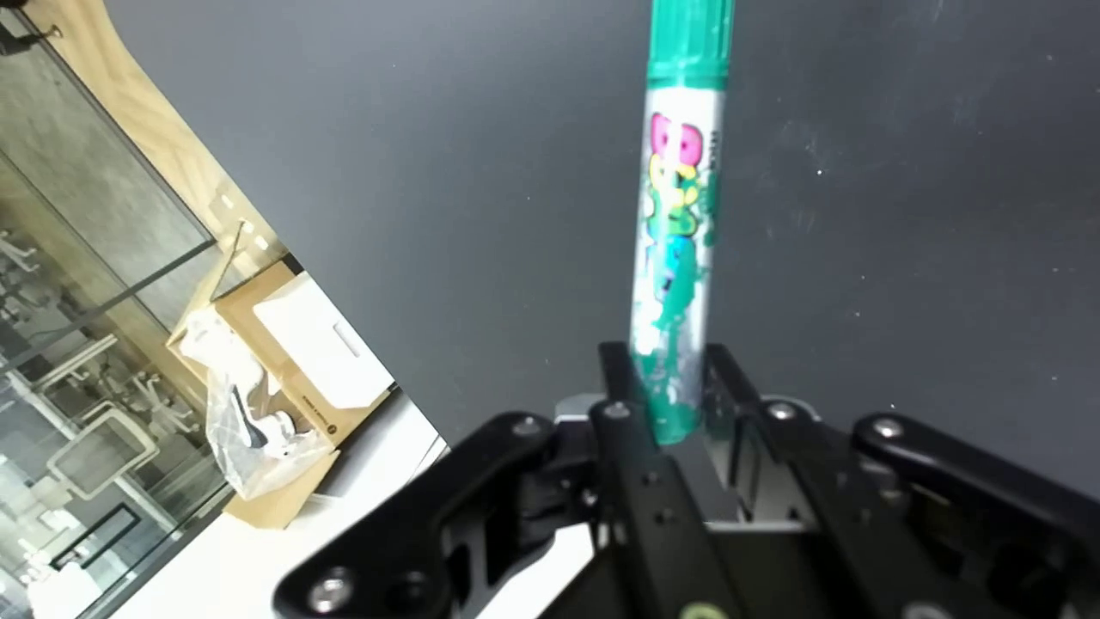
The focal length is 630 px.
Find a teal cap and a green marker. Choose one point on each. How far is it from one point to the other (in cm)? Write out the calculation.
Teal cap: at (691, 39), depth ≈ 13.8 cm
Green marker: at (676, 214), depth ≈ 14.8 cm
Offset in the image plane ≈ 3.7 cm
Depth offset = 14.8 − 13.8 = 1.0 cm
Straight-line distance = √(offset in the image plane² + depth offset²) = √(3.7² + 1.0²) = 3.8 cm
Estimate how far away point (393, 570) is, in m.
0.086
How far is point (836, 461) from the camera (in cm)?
10.3
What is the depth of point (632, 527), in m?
0.087
